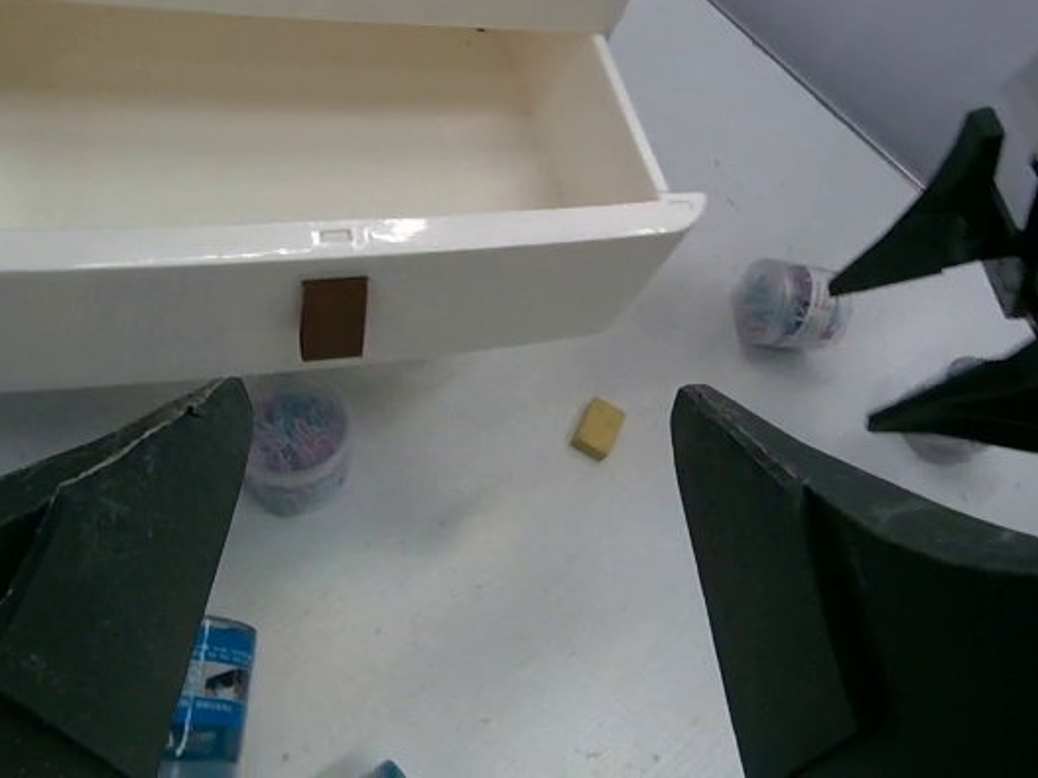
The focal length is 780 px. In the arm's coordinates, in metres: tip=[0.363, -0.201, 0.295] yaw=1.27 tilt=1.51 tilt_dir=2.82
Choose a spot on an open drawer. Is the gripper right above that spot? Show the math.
Open drawer: at (266, 129)
Spot straight below the gripper: (332, 674)
Offset right in the image ≈ -0.064 m
Offset up in the image ≈ 0.182 m
Image right, in the arm's axes = (cos(yaw), sin(yaw)) = (cos(1.27), sin(1.27)) = (0.296, 0.955)
Image up, in the arm's axes = (-sin(yaw), cos(yaw)) = (-0.955, 0.296)
Move = offset right × image right + offset up × image up = -0.064 × (0.296, 0.955) + 0.182 × (-0.955, 0.296) = (-0.193, -0.007) m
New position = tip + move = (0.363, -0.201) + (-0.193, -0.007) = (0.170, -0.208) m
Distance to move = √((-0.193)² + (-0.007)²) = 0.193 m
Lined up (within 0.02 m)? 0.193 ≥ 0.02, so no
